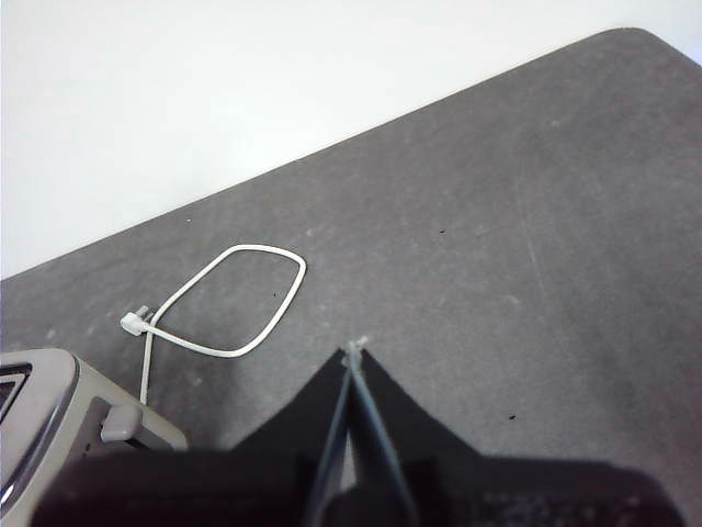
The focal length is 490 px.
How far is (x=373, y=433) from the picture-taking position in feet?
0.308

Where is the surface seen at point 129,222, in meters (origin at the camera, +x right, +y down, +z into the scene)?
(-0.398, -0.069, 0.860)

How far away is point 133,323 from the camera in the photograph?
643 millimetres

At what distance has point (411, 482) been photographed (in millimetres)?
69

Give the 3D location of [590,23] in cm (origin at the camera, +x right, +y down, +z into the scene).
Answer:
(33.8, -34.9, 72.8)

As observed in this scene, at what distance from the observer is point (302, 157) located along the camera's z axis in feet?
2.659

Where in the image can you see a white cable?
[230,302]

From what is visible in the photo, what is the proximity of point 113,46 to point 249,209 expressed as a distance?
0.278 meters

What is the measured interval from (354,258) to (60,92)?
47.8cm

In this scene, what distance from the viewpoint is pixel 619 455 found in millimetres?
370

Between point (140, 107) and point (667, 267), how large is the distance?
694 millimetres

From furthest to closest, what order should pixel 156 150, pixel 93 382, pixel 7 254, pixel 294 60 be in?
1. pixel 7 254
2. pixel 156 150
3. pixel 294 60
4. pixel 93 382

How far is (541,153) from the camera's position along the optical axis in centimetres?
61.1

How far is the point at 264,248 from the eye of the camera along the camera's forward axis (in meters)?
0.683

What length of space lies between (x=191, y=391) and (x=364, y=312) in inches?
8.55

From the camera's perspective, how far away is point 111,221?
853 mm

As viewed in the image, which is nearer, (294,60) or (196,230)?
(294,60)

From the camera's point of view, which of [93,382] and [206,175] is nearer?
[93,382]
